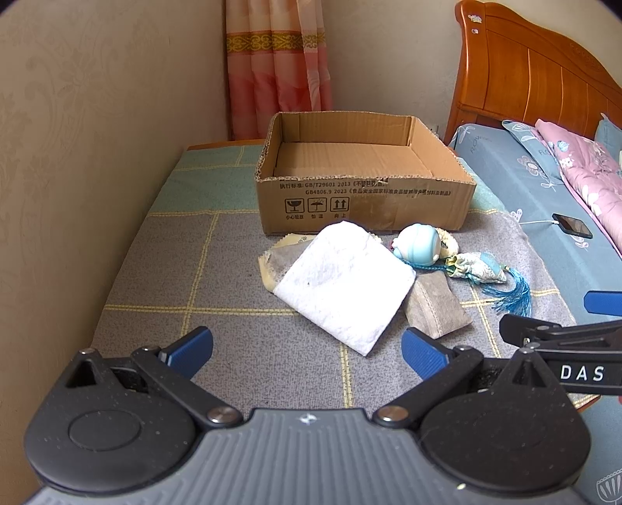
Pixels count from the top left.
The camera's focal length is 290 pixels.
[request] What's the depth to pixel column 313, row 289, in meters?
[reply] approximately 0.257m
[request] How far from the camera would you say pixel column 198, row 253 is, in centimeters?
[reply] approximately 32.9cm
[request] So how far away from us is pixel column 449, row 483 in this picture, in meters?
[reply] approximately 0.036m
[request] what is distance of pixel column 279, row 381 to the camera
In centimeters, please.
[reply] approximately 22.8cm
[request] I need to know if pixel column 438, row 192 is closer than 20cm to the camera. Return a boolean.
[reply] false
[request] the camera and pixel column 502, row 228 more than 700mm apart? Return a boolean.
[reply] false
